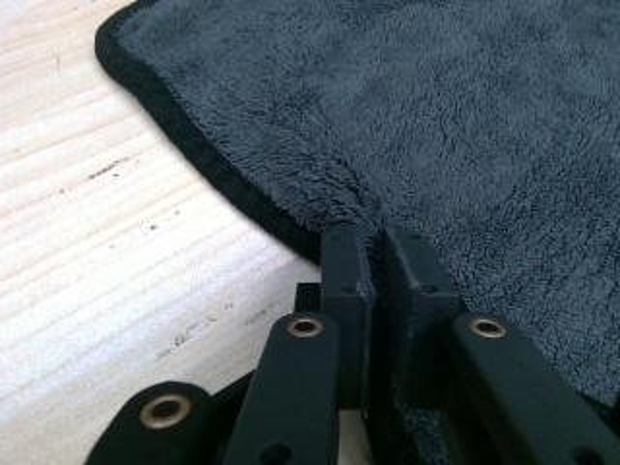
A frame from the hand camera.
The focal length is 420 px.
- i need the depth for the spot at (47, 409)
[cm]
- 10.1 cm
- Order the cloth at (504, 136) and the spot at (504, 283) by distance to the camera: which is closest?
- The spot at (504, 283)
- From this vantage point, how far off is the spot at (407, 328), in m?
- 0.077 m
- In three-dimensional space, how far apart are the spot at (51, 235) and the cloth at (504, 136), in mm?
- 135 mm
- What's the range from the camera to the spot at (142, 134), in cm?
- 13.8 cm
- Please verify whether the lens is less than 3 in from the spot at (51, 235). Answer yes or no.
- No
